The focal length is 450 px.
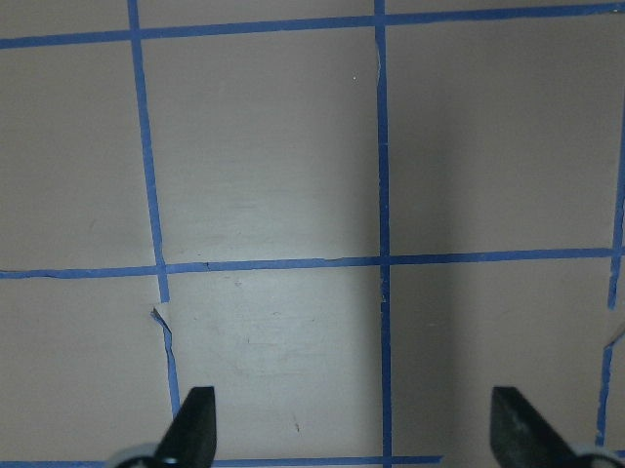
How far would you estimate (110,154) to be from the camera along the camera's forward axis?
1.535ft

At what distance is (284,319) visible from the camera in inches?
19.56

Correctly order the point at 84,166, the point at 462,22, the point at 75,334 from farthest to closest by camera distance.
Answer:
the point at 75,334
the point at 84,166
the point at 462,22

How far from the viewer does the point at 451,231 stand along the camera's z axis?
0.474 metres

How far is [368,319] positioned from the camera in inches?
19.46

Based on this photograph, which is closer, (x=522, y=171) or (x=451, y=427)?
(x=522, y=171)

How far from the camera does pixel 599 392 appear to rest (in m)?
0.503

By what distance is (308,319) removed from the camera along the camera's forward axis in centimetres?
49.6

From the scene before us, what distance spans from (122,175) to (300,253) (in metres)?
0.202

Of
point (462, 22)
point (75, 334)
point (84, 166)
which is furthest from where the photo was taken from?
point (75, 334)

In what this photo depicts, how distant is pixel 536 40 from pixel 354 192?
227 mm

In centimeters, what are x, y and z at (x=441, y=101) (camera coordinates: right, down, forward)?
(12.6, -13.3, 44.9)

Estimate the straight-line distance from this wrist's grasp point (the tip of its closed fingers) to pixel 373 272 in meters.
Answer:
0.328

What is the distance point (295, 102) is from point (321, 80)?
0.111 feet

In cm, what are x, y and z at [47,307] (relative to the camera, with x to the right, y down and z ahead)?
(-29.7, 8.0, 50.1)

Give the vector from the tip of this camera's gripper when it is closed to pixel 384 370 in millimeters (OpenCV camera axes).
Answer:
(65, 92, 345)

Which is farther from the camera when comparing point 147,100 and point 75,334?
point 75,334

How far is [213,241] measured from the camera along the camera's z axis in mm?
482

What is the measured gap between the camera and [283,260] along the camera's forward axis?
1.587 feet

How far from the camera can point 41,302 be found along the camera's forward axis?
0.501m

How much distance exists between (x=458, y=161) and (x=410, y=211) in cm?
6.9

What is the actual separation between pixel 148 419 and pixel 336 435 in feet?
0.714

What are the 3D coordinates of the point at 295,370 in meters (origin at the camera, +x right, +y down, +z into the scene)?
(-0.022, 0.152, 0.508)

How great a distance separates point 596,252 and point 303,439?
38.1 cm

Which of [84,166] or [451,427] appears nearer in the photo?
[84,166]

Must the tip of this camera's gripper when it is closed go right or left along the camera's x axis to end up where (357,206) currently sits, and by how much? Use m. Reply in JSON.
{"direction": "right", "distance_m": 0.032}

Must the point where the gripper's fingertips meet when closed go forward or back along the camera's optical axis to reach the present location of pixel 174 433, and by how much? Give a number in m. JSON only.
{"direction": "back", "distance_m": 0.043}
